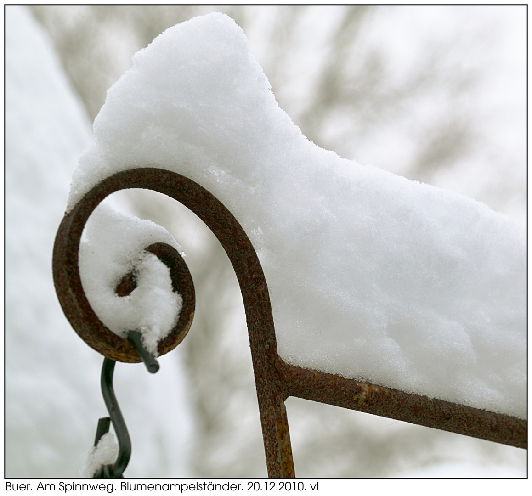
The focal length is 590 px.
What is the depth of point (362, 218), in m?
0.280
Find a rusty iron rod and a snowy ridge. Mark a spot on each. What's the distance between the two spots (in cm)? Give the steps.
Rusty iron rod: at (257, 326), depth: about 25.8 cm
Snowy ridge: at (330, 227), depth: about 27.4 cm
Offset across the image: about 5.6 cm
Depth offset = 27.4 - 25.8 = 1.6 cm
Straight-line distance = sqrt(offset across the image^2 + depth offset^2) = sqrt(5.6^2 + 1.6^2) = 5.8 cm
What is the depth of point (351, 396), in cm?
26.3
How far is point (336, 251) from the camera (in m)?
0.276
